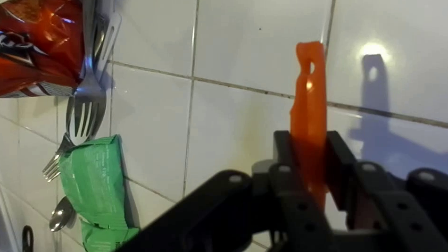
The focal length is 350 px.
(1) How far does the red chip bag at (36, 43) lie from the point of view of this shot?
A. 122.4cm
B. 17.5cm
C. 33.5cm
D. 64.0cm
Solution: C.
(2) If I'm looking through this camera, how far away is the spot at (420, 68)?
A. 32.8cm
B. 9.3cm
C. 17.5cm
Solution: C.
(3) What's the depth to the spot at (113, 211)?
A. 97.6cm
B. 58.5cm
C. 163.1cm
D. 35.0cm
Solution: D.
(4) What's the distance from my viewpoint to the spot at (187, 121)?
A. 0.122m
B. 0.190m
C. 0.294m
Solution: C.
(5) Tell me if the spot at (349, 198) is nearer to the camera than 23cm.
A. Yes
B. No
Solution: A.
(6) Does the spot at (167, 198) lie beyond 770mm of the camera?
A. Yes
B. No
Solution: B.
